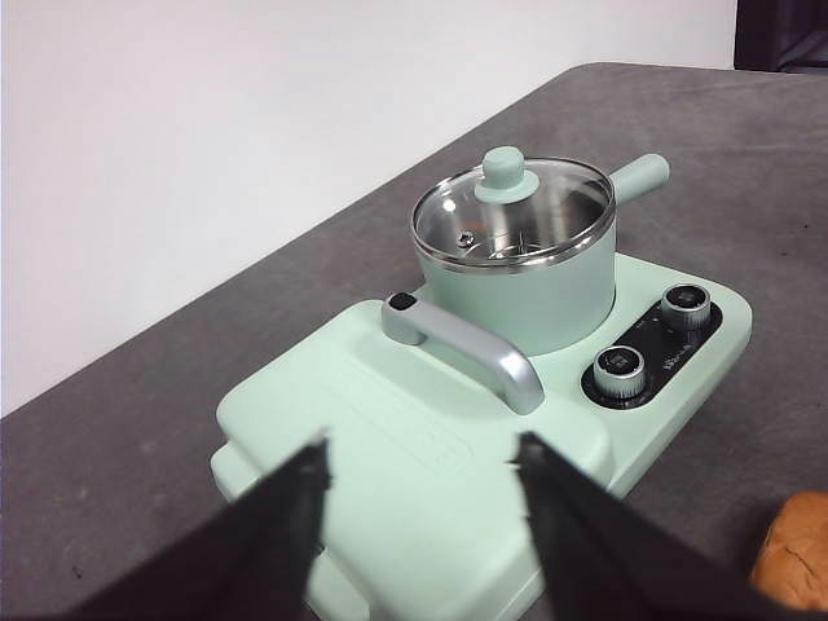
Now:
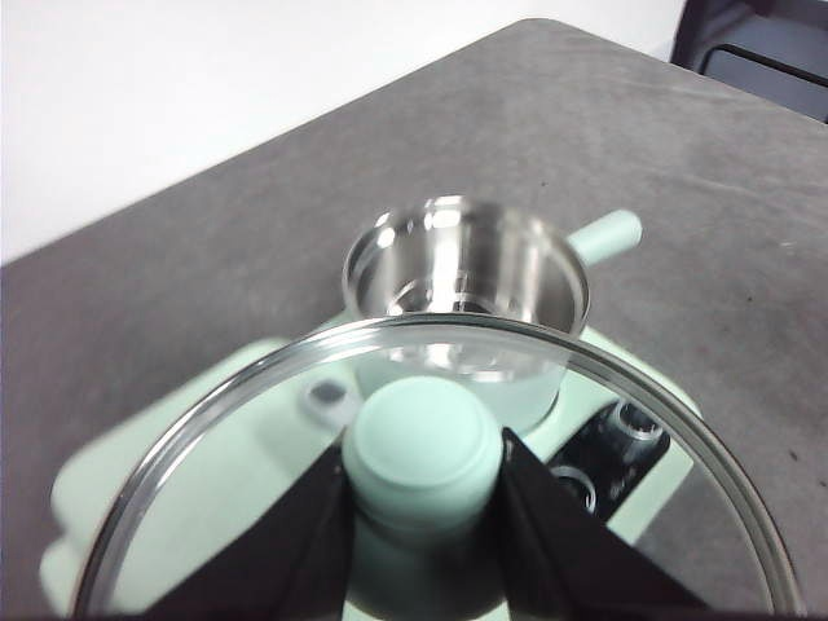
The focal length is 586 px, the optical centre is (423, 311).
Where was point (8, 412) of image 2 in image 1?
[185, 401]
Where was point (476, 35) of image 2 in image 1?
[528, 88]
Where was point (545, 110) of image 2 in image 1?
[594, 127]
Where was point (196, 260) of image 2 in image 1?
[313, 284]
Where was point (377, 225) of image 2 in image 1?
[437, 195]
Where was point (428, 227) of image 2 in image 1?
[480, 193]
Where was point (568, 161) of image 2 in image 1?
[619, 158]
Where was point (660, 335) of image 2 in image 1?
[719, 268]
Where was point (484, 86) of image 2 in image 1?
[538, 122]
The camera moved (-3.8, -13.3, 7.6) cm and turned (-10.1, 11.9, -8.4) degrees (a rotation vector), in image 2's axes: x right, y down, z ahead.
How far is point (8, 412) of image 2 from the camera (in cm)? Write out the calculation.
Same point in image 1: (185, 401)
Lens distortion: small
With the camera's turn undone = (185, 401) rotated by (10.1, -11.9, 8.4) degrees = (26, 252)
Disparity in y = 252 - 412 = -160 px
Pixels from centre = 252 - 311 = -59 px
Depth = (focal length * move down - pixels from centre * move ahead) / disparity = (586 * (-13.3) - (-59) * 7.6) / (-160) = (-7793.8 - (-448.4)) / (-160) = -7345.4 / (-160) = 45.9 cm
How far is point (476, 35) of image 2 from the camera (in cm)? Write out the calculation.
Same point in image 1: (528, 88)
Lens distortion: small
With the camera's turn undone = (528, 88) rotated by (10.1, -11.9, 8.4) degrees = (450, -23)
Disparity in y = -23 - 35 = -58 px
Pixels from centre = -23 - 311 = -334 px
Depth = (focal length * move down - pixels from centre * move ahead) / disparity = (586 * (-13.3) - (-334) * 7.6) / (-58) = (-7793.8 - (-2538.4)) / (-58) = -5255.4 / (-58) = 90.6 cm
